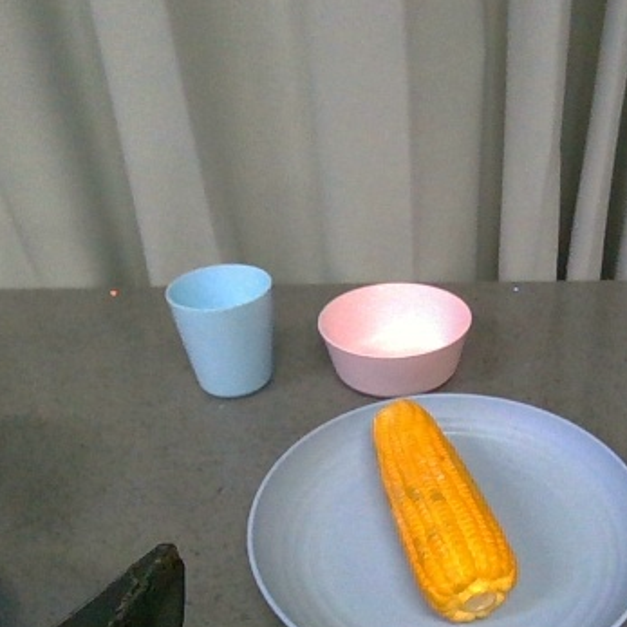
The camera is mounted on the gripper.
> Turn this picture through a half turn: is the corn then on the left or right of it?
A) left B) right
A
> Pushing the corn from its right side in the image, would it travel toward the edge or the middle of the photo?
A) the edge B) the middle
B
